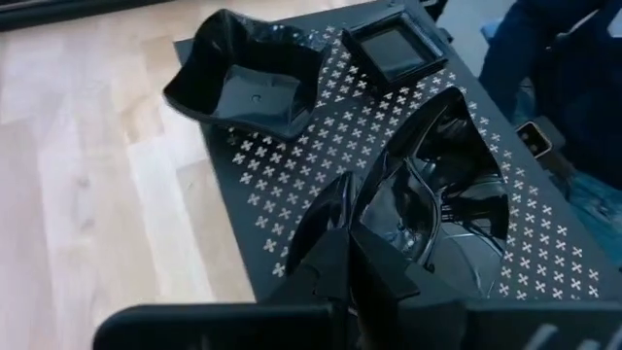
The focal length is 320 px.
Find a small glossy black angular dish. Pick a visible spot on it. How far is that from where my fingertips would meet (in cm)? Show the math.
Where the fingertips would meet: pixel (342, 233), depth ~ 11.0 cm
Small glossy black angular dish: pixel (243, 87), depth ~ 22.6 cm
Forward = object depth - fingertip depth = 22.6 - 11.0 = 11.6 cm
Right of the fingertips ~ -6.1 cm
Down from the fingertips ~ -8.5 cm
Total distance = sqrt(forward**2 + right**2 + down**2) = sqrt(11.6**2 + (-6.1)**2 + (-8.5)**2) = 15.6 cm
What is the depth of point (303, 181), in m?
0.21
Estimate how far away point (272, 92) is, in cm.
22.6
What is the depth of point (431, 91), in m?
0.26
